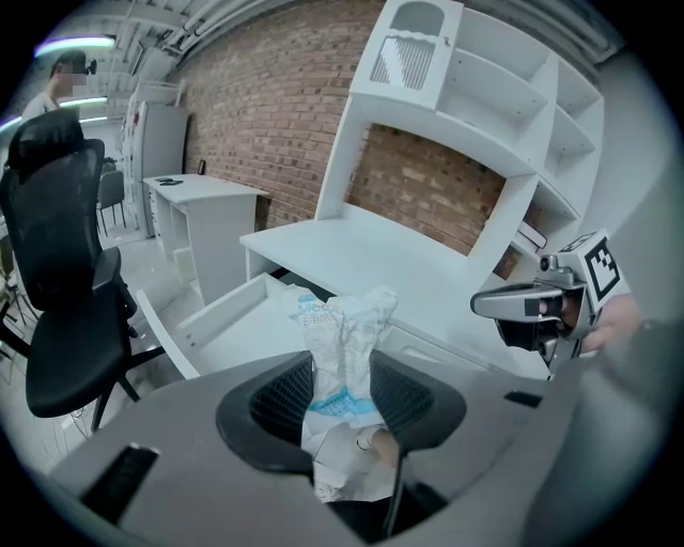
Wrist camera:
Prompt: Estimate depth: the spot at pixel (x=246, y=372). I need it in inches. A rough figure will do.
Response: It's about 3 in away.

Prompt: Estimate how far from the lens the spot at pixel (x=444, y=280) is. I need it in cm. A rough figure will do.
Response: It's roughly 52 cm from the lens.

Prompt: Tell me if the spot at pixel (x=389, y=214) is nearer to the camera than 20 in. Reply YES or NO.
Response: NO

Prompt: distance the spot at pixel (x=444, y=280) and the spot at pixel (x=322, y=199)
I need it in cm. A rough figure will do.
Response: Approximately 55 cm.

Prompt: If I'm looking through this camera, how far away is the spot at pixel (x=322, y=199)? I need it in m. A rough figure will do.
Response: Roughly 0.61 m.

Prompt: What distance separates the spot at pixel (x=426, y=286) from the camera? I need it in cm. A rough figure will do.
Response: About 43 cm.

